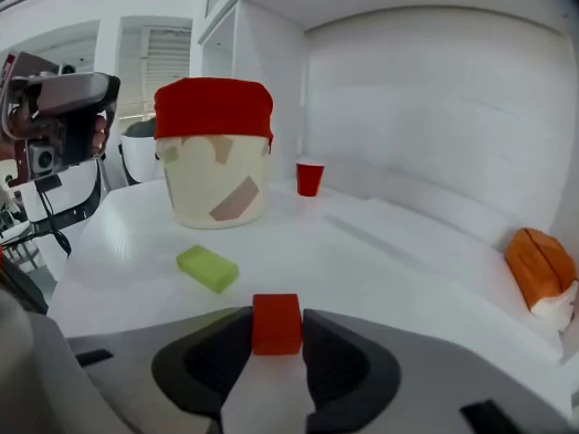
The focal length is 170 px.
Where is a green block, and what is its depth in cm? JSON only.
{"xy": [206, 267], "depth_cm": 14.6}
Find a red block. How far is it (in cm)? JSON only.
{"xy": [275, 324], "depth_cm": 9.5}
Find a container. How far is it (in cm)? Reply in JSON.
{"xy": [213, 108], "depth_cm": 16.6}
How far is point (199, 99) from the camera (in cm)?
15.7
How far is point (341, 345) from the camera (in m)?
0.064
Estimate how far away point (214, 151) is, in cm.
18.4
